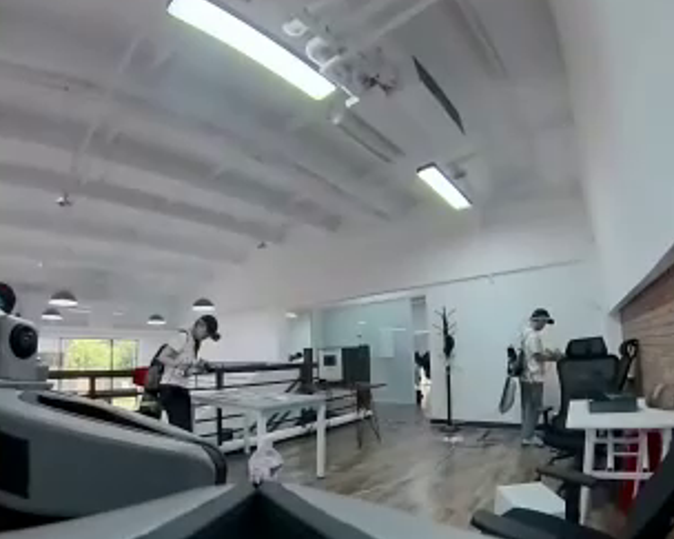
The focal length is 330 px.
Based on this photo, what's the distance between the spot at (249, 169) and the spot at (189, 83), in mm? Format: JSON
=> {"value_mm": 1850}
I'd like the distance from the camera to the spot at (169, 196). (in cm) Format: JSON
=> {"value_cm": 487.4}
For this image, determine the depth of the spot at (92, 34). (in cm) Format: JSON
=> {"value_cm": 186.8}
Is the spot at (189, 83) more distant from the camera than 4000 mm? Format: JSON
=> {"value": false}
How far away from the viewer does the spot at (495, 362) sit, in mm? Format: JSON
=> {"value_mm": 4570}
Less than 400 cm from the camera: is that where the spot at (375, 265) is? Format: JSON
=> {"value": false}
